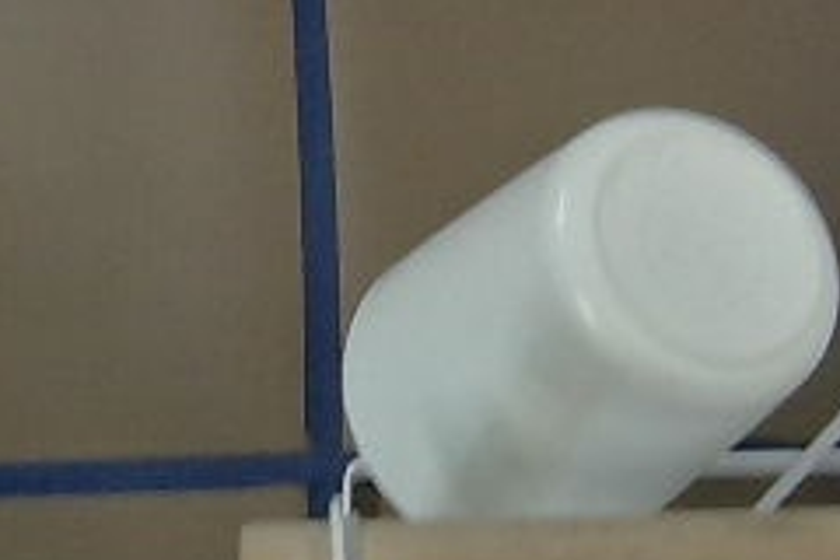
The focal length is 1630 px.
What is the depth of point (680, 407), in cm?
27.2
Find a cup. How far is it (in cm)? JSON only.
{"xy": [572, 348], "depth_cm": 27.1}
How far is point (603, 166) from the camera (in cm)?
27.6
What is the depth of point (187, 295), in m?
0.449
